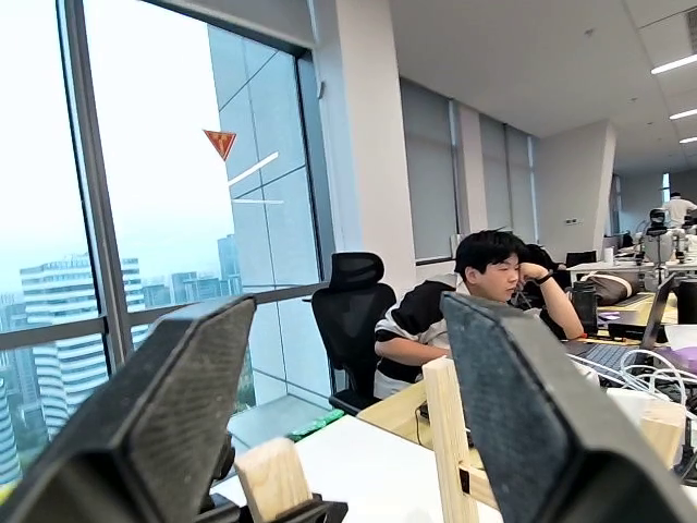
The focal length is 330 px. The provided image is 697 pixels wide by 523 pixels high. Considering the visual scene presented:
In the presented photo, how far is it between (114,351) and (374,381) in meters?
1.007

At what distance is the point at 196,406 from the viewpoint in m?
0.069

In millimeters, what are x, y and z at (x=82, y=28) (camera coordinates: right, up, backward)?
(-1022, 971, -1247)

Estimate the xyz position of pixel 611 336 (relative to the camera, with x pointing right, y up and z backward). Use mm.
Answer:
(916, -190, -1153)

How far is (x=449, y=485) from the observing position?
319mm

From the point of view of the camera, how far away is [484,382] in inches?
2.95

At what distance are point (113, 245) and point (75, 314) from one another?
29.2 centimetres

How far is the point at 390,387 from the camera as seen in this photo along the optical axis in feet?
3.808

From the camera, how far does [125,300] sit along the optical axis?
4.371 feet

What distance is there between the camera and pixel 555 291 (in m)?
1.160

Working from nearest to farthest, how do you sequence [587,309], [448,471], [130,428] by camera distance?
[130,428] < [448,471] < [587,309]

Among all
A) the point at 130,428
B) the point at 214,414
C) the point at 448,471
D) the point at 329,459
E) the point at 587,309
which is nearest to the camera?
the point at 130,428

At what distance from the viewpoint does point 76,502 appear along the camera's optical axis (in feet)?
0.154

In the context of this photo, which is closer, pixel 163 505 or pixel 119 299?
pixel 163 505

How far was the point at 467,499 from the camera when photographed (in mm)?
321

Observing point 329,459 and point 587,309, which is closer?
point 329,459

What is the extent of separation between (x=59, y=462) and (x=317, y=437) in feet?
2.275

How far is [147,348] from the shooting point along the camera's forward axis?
6.8 cm

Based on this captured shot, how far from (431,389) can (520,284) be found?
98.9 centimetres

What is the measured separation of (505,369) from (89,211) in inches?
62.32

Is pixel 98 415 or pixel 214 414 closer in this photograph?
pixel 98 415

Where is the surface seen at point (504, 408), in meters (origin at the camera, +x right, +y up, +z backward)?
(0.032, -0.026, -0.067)

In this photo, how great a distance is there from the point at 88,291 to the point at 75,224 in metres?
0.259
